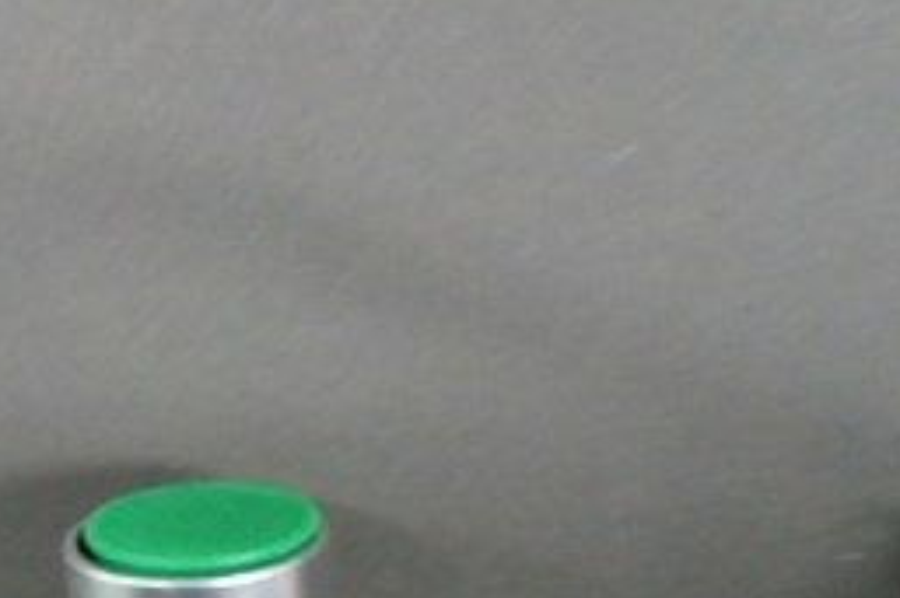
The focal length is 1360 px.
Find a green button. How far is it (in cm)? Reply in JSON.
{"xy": [187, 533], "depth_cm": 14.1}
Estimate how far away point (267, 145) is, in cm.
15.1
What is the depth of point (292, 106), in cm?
15.0
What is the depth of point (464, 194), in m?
0.152
